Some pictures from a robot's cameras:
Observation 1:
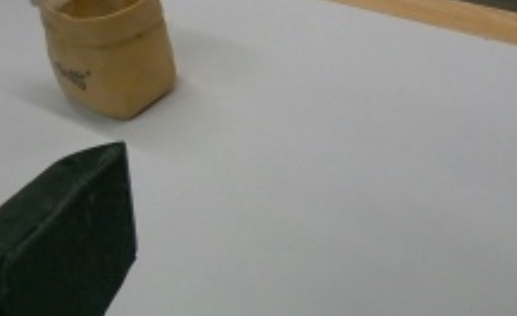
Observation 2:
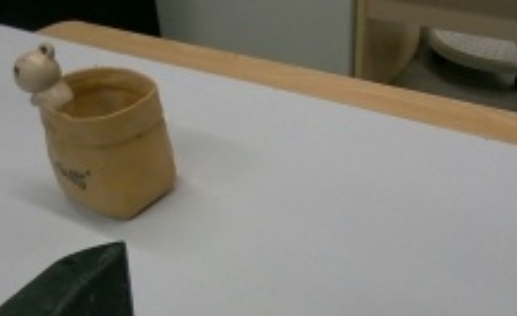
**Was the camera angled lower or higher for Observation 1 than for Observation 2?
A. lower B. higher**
A.

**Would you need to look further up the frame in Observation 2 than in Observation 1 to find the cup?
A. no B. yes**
A.

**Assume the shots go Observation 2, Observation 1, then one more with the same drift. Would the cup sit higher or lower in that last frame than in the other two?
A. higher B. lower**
A.

